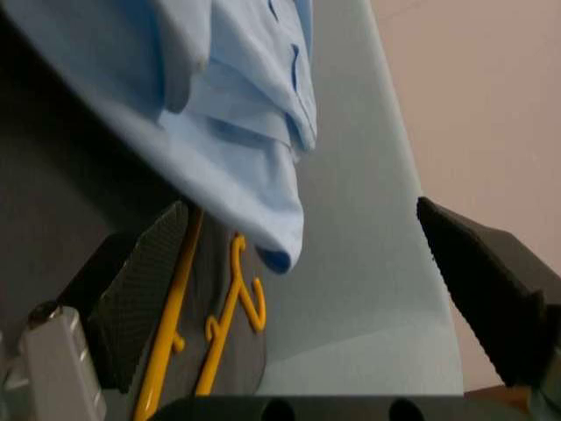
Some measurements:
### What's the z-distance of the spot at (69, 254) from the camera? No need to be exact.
15 centimeters

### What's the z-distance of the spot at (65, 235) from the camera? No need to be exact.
15 centimeters

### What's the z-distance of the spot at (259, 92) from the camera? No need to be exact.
22 centimeters

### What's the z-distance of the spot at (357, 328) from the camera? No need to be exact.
55 centimeters

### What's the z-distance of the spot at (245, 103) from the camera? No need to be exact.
21 centimeters

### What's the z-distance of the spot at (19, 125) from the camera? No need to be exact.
14 centimeters

